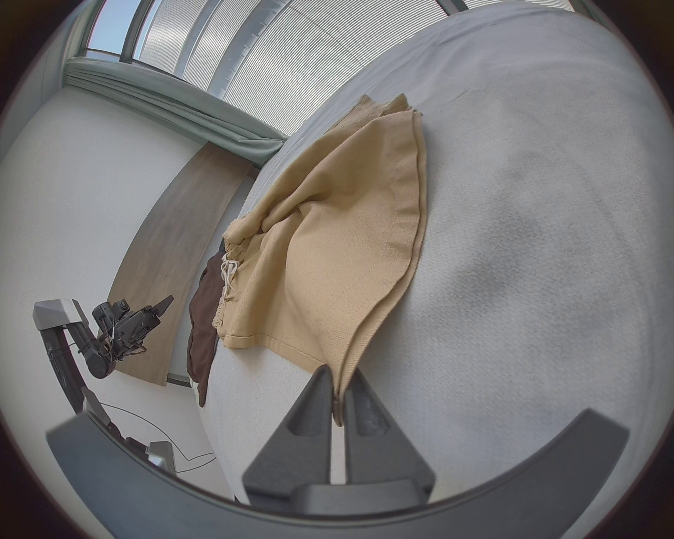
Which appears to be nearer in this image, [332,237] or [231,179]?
[332,237]

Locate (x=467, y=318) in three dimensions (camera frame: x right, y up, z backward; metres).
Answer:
(0.057, -0.021, -0.067)

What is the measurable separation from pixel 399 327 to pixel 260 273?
0.494 feet

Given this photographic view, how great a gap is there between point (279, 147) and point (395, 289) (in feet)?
4.283

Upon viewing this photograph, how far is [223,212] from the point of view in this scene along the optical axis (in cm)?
98.0

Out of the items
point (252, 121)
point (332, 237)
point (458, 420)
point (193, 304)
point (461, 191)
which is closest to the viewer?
point (458, 420)

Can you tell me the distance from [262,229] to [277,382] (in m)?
0.225

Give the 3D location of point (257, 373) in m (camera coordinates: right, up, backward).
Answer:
(-0.091, -0.119, -0.183)

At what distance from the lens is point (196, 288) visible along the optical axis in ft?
2.575

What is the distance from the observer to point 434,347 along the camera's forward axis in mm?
73

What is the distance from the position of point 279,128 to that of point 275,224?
4.054 feet

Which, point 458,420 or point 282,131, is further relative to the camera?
point 282,131

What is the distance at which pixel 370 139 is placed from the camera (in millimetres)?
116

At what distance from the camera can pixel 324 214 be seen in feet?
0.522

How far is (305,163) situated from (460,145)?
147 millimetres

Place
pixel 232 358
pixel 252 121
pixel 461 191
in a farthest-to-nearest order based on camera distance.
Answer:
pixel 252 121, pixel 232 358, pixel 461 191

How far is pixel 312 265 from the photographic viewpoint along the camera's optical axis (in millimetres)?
133

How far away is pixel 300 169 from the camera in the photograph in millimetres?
182

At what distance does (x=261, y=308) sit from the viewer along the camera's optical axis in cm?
18.5

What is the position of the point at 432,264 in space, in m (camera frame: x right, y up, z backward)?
(0.050, 0.003, -0.088)

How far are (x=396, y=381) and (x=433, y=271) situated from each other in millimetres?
58

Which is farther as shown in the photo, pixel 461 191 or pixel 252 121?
pixel 252 121

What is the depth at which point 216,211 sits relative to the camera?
37.35 inches
